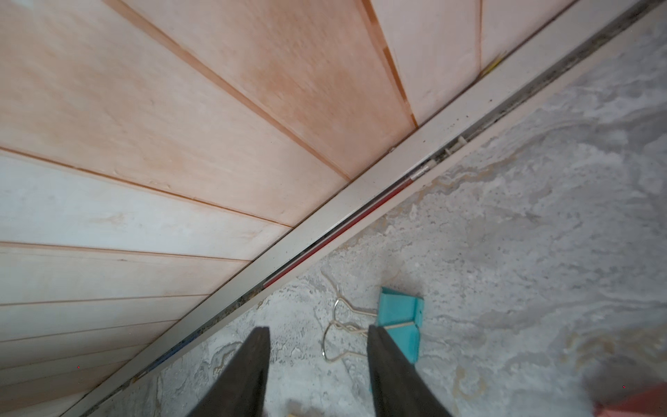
Operator: Which is safer from a crop that removes the top part of the photo, the wall rail @ [325, 220] or the teal clip @ [398, 317]?
Robot: the teal clip
Operator: For the teal clip @ [398, 317] and the wall rail @ [325, 220] to be equally far from the camera by moving only the wall rail @ [325, 220], should the wall rail @ [325, 220] go away from the camera or toward the camera?
Robot: toward the camera
